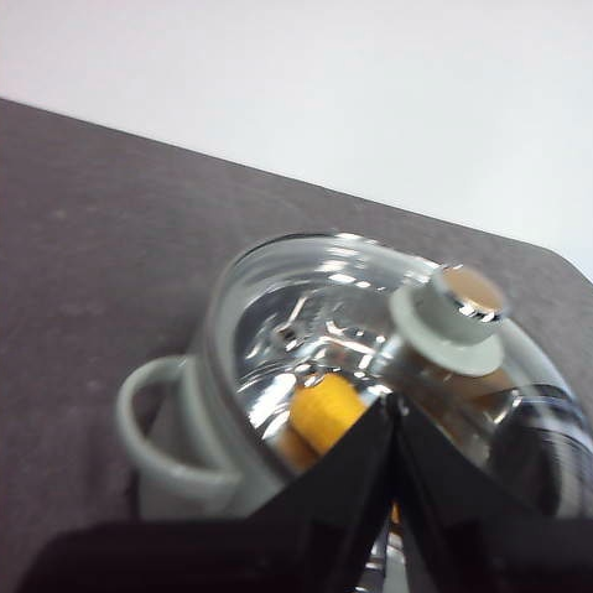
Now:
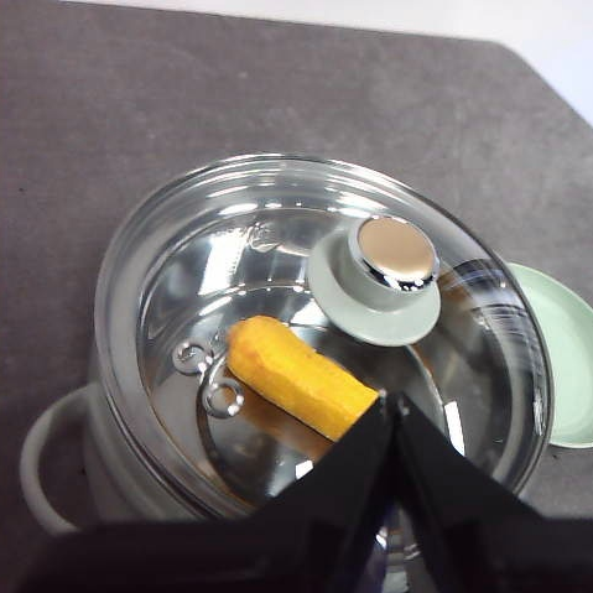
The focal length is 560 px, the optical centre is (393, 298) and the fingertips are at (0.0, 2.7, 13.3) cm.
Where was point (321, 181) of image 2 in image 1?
[399, 274]
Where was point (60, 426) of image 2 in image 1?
[155, 382]
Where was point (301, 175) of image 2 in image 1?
[385, 265]
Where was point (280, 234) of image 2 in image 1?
[357, 310]
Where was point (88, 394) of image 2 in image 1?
[186, 364]
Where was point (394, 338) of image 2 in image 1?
[459, 366]
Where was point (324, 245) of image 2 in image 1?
[408, 290]
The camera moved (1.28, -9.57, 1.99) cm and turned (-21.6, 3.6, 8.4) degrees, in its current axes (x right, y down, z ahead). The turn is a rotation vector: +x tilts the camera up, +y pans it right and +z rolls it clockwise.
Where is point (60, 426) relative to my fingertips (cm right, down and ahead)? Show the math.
In image 1: (155, 382)
Lens distortion: small
With the camera's turn undone = (155, 382) rotated by (21.6, -3.6, -8.4) degrees = (111, 206)
Disparity in y = 206 − 426 = -220 px
Pixels from centre = 206 − 298 = -92 px
Depth = (focal length × move down − pixels from centre × move ahead) ÷ disparity = (560 × (-9.57) − (-92) × 1.99) ÷ (-220) = (-5359.2 − (-183.08)) ÷ (-220) = -5176.12 ÷ (-220) = 23.5 cm
Right of the camera ≈ -13.8 cm
Down from the camera ≈ 5.3 cm
Offset = (right, down, depth) − fingertips = (-13.8, 5.3, 23.5) − (0.0, 2.7, 13.3) = (-13.8, 2.6, 10.2) cm
Would closing now pinch that exact spot? no
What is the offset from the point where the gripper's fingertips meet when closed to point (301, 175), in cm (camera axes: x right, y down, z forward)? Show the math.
In image 1: (385, 265)
Lens distortion: small
With the camera's turn undone = (385, 265) rotated by (21.6, -3.6, -8.4) degrees = (325, 42)
Disparity in y = 42 − 175 = -133 px
Pixels from centre = 42 − 298 = -256 px
Depth = (focal length × move down − pixels from centre × move ahead) ÷ disparity = (560 × (-9.57) − (-256) × 1.99) ÷ (-133) = (-5359.2 − (-509.44)) ÷ (-133) = -4849.76 ÷ (-133) = 36.5 cm
Right of the camera = (x − centre x) × depth ÷ focal length = (301 − 393) × 36.5 ÷ 560 = -6.0 cm
Down from the camera = (y − centre y) × depth ÷ focal length = (175 − 298) × 36.5 ÷ 560 = -8.0 cm
Offset = (right, down, depth) − fingertips = (-6.0, -8.0, 36.5) − (0.0, 2.7, 13.3) = (-6.0, -10.7, 23.2) cm
Would closing now pinch that exact spot? no
